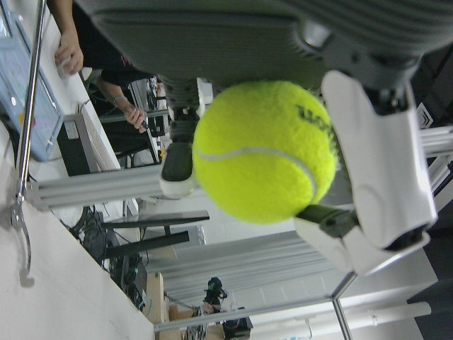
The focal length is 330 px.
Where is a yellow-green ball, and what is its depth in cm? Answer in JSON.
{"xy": [265, 152], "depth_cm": 10.5}
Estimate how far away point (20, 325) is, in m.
0.545
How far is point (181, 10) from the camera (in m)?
0.079
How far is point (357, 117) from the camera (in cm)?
7.8
